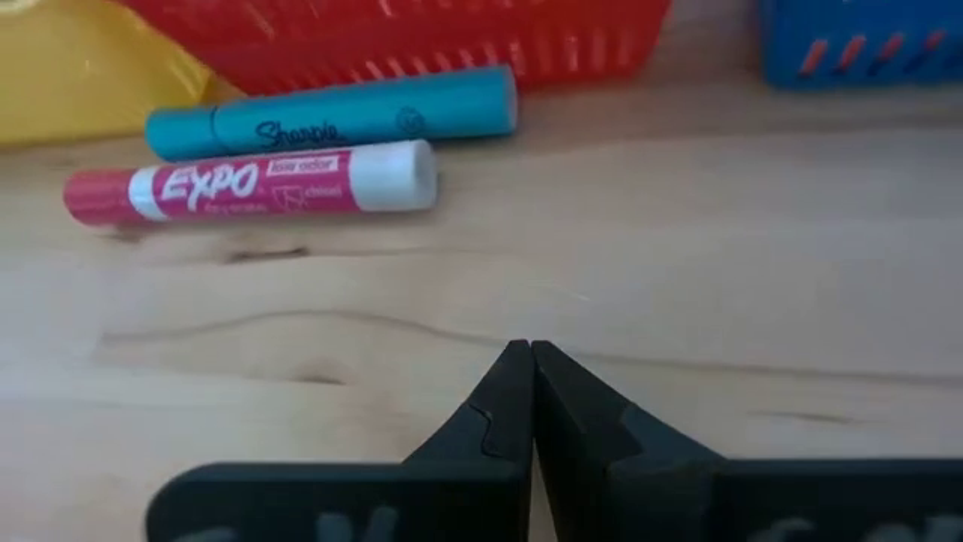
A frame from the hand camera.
To move the teal marker at pixel (333,110) onto the spot where the pink-and-white marker at pixel (247,187) is, which way and how far in camera left/right, up/down and forward/back?
Left by 0.021 meters, down by 0.022 meters, back by 0.006 meters.
Is the 0.035 meters finger gap too small to fit the pink-and-white marker at pixel (247,187)? (yes/no)
No.
